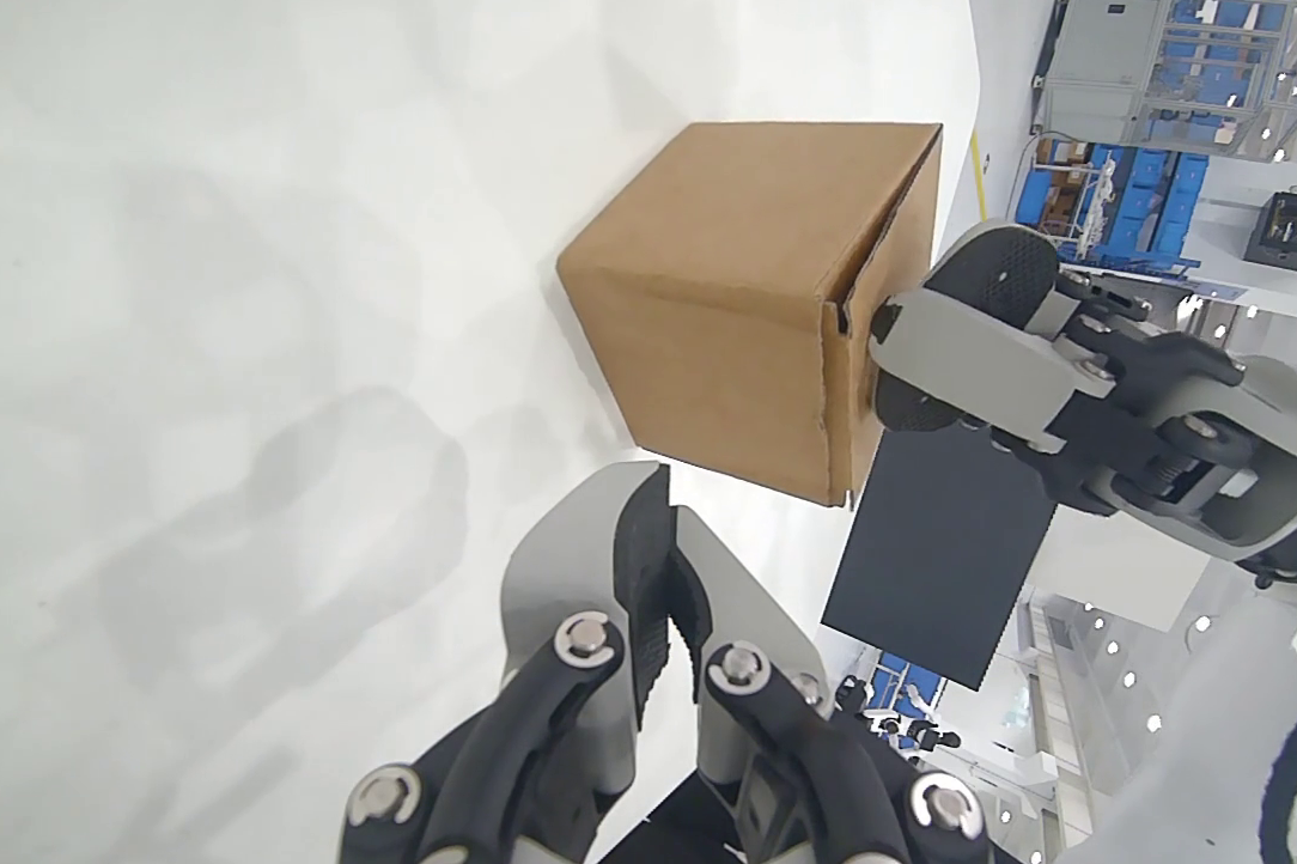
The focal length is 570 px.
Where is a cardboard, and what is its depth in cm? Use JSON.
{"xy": [728, 287], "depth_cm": 13.6}
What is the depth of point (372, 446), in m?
0.136
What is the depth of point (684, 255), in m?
0.147
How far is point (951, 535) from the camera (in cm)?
105.7
